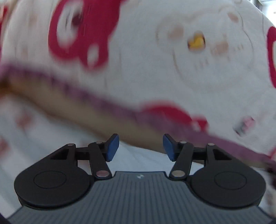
the depth at the surface at column 46, row 80 (centimeters)?
=> roughly 30.4 centimetres
Please give distance of the surface at column 237, row 135 from the white garment at column 138, row 159. Give it in centimeters.
=> roughly 35.1 centimetres
camera distance: the surface at column 214, row 88 less than the white garment at column 138, row 159? Return a boolean.
=> true
How far does the camera sit from the surface at column 237, row 135 (centimeters)?
=> roughly 34.3 centimetres
distance from camera to the surface at column 120, row 186 (centimeters)?
=> roughly 5.1 centimetres
